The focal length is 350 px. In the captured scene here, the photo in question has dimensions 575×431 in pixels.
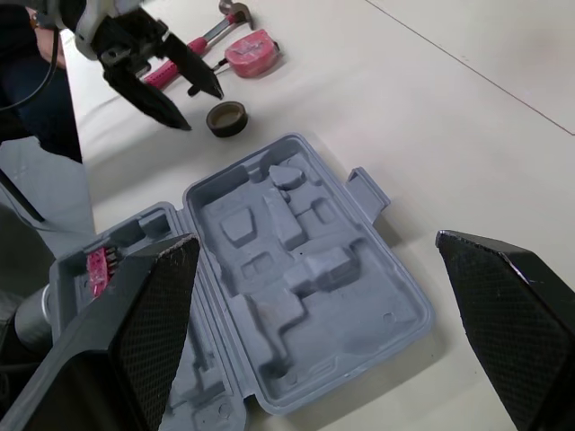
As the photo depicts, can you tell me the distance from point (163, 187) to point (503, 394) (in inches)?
13.21

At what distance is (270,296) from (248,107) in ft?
0.736

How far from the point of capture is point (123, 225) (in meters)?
0.307

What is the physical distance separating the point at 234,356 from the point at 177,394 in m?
0.047

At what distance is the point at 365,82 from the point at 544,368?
35.1cm

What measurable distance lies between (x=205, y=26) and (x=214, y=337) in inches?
17.53

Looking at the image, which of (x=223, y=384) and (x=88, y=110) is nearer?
(x=223, y=384)

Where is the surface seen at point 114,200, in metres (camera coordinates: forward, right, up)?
(0.361, -0.182, 0.015)

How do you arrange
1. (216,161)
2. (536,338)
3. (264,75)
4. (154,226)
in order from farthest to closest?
(264,75) → (216,161) → (154,226) → (536,338)

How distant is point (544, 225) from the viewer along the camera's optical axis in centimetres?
24.8

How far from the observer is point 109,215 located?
351 mm

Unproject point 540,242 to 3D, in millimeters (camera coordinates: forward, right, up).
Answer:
(242, 175, -19)

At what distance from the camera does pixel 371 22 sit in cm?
42.3

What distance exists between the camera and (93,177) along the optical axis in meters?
0.389

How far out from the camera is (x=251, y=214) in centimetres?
29.9

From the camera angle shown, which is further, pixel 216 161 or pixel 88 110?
pixel 88 110

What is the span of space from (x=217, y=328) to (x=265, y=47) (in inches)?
12.52

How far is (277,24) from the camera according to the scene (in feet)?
1.520

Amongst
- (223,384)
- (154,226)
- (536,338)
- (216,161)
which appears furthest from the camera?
(216,161)

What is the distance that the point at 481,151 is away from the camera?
0.960 ft

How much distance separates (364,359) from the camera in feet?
0.698

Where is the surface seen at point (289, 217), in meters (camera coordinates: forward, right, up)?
(0.279, 0.000, -0.002)

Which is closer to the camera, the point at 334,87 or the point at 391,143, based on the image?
the point at 391,143
